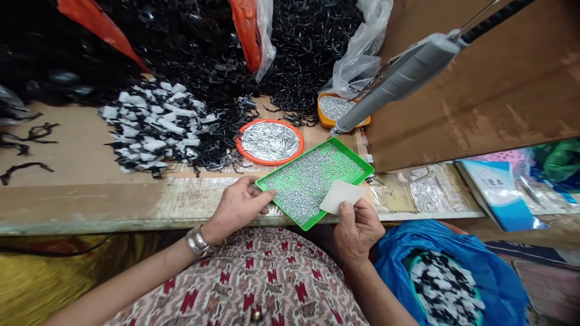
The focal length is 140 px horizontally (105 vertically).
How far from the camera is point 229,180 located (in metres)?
0.298

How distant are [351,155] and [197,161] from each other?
36.4 cm

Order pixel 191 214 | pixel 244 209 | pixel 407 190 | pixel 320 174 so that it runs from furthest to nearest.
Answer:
pixel 407 190, pixel 320 174, pixel 191 214, pixel 244 209

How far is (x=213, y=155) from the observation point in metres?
0.295

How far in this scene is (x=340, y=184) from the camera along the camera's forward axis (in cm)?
24.9

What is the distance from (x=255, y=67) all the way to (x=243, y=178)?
371mm

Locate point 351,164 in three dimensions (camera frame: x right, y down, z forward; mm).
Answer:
(165, 14, 363)

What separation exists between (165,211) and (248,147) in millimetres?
218

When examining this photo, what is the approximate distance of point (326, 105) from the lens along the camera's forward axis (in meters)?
0.376

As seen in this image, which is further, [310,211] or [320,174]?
[320,174]

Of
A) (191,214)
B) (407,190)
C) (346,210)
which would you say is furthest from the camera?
(407,190)

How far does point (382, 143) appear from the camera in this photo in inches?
13.84

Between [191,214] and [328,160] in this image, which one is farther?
[328,160]

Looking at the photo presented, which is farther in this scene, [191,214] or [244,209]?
[191,214]

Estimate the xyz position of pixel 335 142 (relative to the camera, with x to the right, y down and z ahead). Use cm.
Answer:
(12.6, -6.5, 37.0)

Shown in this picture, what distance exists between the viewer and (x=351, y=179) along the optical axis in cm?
34.6

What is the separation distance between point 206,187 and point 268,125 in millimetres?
230

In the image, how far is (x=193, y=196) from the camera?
27.4 cm

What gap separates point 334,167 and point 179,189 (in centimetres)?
33.7

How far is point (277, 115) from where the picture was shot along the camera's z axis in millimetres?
398

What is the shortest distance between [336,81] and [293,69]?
0.140m

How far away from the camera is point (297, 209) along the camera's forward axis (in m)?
0.283

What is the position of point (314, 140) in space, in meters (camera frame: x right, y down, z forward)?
(0.076, -0.076, 0.388)
